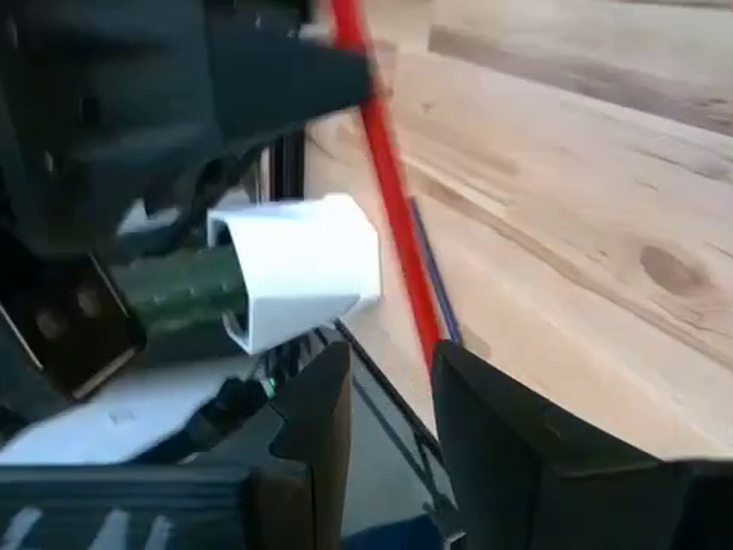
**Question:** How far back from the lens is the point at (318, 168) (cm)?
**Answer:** 58.3 centimeters

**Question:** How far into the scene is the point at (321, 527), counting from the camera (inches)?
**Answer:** 2.6 inches

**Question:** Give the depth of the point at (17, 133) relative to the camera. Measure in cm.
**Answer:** 9.7 centimeters

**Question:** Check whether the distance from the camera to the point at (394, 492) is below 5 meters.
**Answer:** yep

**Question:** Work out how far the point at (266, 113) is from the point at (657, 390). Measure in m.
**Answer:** 0.252 meters

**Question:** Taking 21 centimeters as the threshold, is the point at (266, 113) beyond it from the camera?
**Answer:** nope

